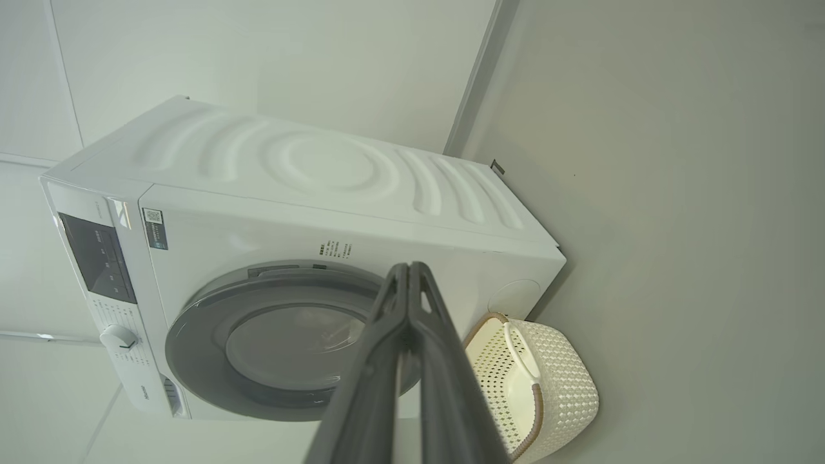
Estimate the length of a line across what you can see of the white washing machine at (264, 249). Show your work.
Physical size ≈ 76.0 cm
Edges: (101, 331), (449, 157)
Size in the image = √((449 − 101)² + (331 − 157)²) = 389 px
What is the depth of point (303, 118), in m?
0.960
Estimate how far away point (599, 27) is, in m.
0.629
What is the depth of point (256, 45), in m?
0.841
